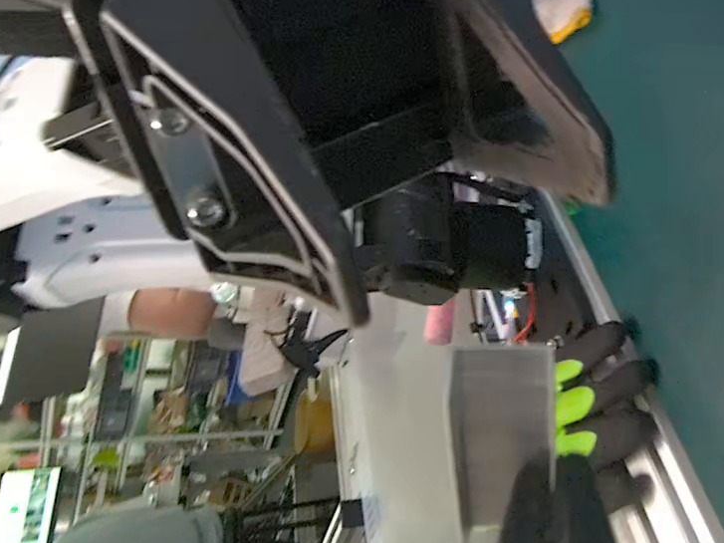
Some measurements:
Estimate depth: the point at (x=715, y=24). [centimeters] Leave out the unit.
33.6
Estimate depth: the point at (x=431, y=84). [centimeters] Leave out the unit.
17.1
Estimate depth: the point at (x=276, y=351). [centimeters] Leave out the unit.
100.4
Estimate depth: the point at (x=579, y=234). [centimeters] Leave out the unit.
46.8
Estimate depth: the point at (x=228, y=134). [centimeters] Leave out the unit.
12.6
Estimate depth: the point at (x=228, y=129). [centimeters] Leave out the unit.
12.7
